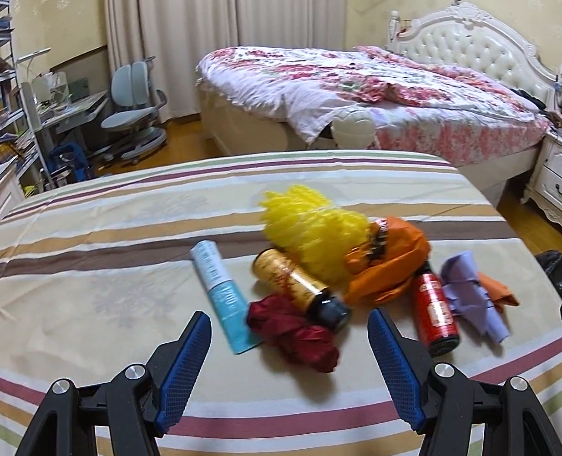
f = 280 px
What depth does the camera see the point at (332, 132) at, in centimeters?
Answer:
54.3 centimeters
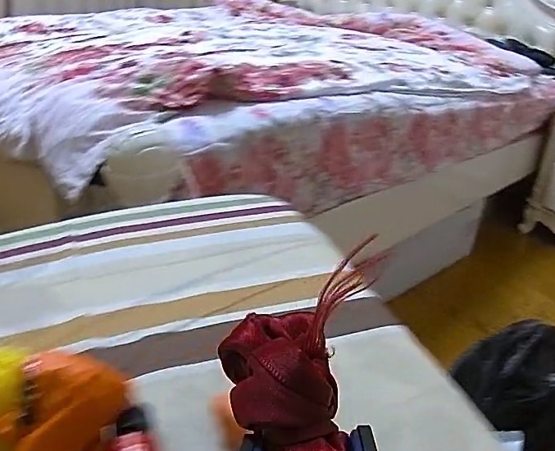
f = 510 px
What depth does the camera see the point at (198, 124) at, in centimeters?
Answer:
67.7 centimeters
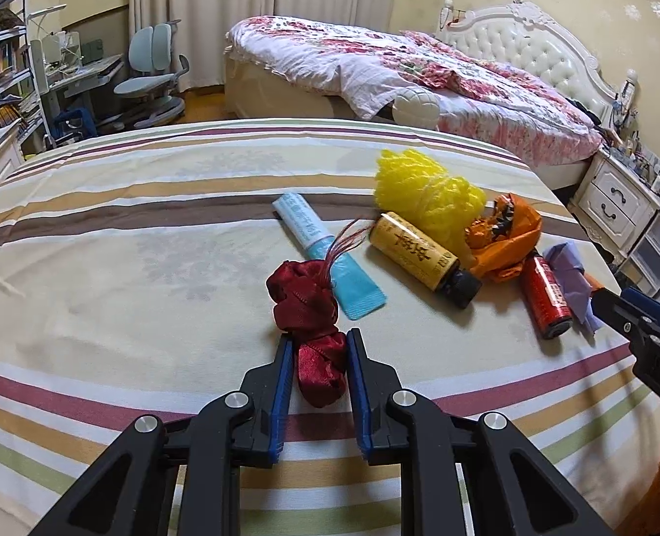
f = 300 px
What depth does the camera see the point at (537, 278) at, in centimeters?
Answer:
15.8 centimeters
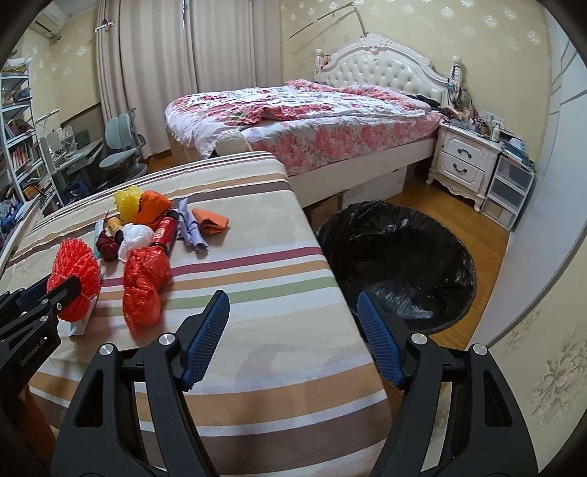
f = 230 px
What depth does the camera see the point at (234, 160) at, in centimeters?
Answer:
42.7 centimeters
